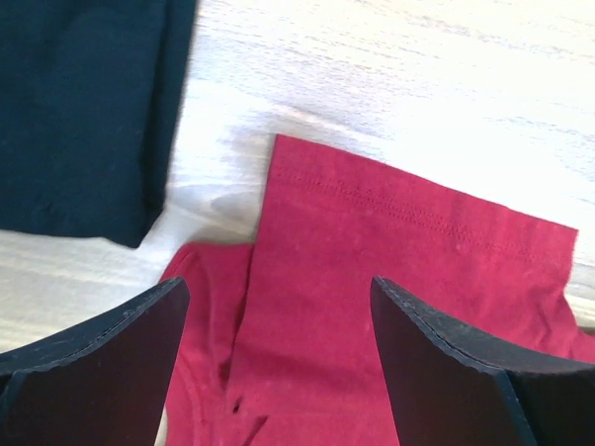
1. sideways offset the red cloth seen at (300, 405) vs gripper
1.1 centimetres right.
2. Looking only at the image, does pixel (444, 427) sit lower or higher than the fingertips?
Lower.
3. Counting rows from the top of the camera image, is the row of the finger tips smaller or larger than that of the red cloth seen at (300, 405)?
Smaller.
